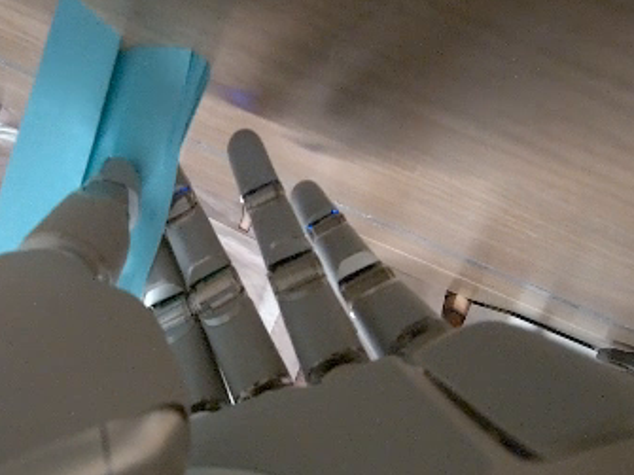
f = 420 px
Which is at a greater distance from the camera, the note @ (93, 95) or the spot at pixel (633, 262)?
spot at pixel (633, 262)
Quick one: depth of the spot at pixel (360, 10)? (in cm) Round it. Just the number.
9
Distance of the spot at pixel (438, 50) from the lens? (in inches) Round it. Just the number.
4
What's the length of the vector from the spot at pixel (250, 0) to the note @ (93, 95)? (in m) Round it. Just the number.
0.06
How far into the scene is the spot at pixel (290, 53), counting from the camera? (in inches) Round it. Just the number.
5
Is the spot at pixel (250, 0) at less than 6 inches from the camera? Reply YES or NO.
YES
